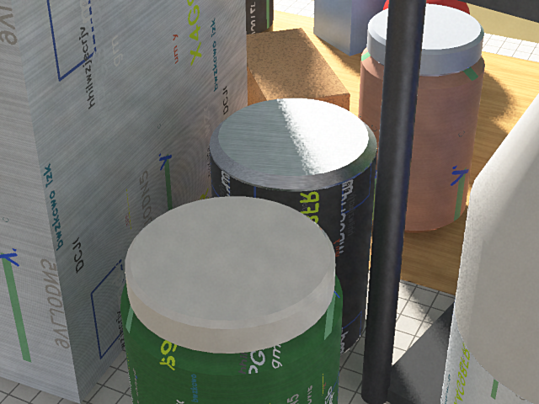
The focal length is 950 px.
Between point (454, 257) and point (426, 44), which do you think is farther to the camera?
point (454, 257)

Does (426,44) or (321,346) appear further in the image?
(426,44)

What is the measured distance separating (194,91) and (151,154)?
47mm

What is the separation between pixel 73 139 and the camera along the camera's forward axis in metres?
0.380

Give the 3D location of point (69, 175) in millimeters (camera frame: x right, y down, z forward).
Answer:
(-80, -11, 383)

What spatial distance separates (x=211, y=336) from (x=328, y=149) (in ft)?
0.403

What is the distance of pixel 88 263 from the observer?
16.26 inches

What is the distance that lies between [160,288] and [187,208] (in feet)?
0.157

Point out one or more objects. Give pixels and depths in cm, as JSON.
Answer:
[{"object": "jar", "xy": [232, 306], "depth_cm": 32.1}]

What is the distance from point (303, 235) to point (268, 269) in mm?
24

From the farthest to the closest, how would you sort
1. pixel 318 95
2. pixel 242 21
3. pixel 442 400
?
pixel 318 95 → pixel 242 21 → pixel 442 400

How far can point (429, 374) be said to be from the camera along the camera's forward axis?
0.439 metres

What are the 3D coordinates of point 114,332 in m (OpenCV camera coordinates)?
(-0.073, 0.062, 0.451)

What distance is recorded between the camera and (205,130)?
497 millimetres

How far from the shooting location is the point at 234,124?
427mm

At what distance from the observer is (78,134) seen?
15.05 inches

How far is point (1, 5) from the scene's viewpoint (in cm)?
32.6

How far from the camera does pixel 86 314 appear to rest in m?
0.422
